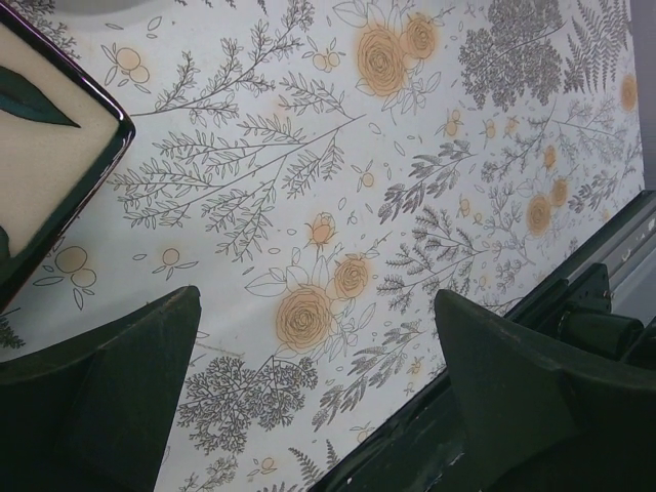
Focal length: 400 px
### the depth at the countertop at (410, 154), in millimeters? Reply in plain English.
The depth of the countertop at (410, 154) is 281 mm.

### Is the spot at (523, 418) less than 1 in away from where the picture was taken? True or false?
False

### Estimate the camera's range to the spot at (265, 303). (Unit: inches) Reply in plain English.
The spot at (265, 303) sits 9 in from the camera.

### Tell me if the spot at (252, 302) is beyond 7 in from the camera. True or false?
True

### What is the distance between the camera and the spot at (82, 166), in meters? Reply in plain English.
The camera sees the spot at (82, 166) at a depth of 0.15 m.

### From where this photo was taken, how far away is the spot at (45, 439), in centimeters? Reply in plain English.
The spot at (45, 439) is at a depth of 7 cm.

